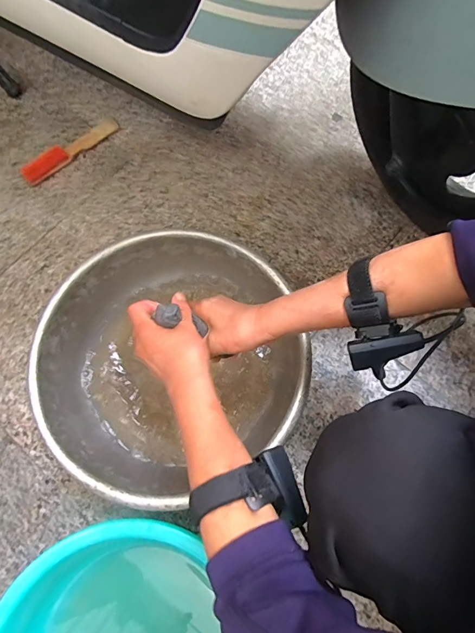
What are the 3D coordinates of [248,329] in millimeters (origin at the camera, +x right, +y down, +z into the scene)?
(11, 13, 377)

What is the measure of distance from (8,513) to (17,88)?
819 millimetres

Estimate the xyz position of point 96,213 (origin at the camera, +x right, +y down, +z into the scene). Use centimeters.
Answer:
(-26.9, -19.7, 69.7)

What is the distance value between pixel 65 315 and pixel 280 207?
0.422m

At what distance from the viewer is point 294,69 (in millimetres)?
791

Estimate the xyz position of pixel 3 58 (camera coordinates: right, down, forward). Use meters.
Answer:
(-0.512, -0.565, 0.800)

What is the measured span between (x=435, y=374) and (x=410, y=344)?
0.992 feet

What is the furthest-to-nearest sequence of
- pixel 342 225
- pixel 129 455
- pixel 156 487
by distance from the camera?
pixel 342 225 > pixel 129 455 > pixel 156 487

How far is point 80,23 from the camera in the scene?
1.376 feet

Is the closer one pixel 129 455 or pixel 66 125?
pixel 129 455

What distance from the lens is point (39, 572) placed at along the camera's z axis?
425 mm

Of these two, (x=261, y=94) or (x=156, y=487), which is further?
(x=261, y=94)

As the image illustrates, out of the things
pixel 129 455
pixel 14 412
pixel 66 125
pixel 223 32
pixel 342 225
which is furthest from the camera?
pixel 66 125

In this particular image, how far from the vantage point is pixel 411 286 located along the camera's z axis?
309 mm

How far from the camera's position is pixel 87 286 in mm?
540

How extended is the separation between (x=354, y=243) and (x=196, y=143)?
0.371m

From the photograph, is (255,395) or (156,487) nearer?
(156,487)

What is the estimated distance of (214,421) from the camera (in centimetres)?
32.6

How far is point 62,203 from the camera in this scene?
27.63 inches

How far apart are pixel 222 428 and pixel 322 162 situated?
1.947 feet

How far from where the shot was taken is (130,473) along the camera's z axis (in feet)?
1.609

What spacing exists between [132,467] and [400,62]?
56.6 centimetres

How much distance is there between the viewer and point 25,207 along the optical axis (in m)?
0.698
